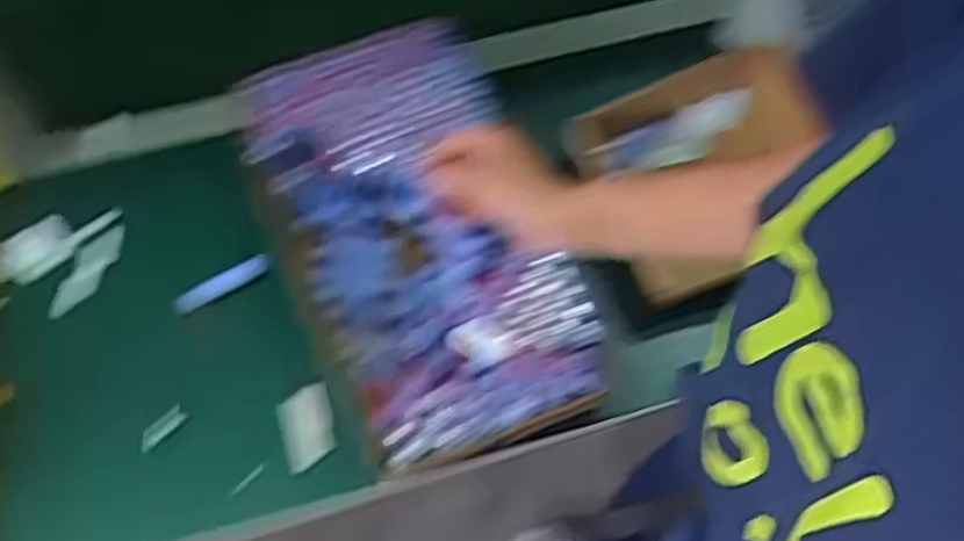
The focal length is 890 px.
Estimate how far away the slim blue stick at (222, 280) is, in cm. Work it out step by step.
Edge pixels: (174, 309), (270, 260)
Actual size ~ 10.2 cm
Size in the image = sqrt((270 - 174)**2 + (309 - 260)**2) = 108 px
Distance from the camera = focal length * actual size / size in the image = 890 * 10.2 / 108 = 84.1 cm
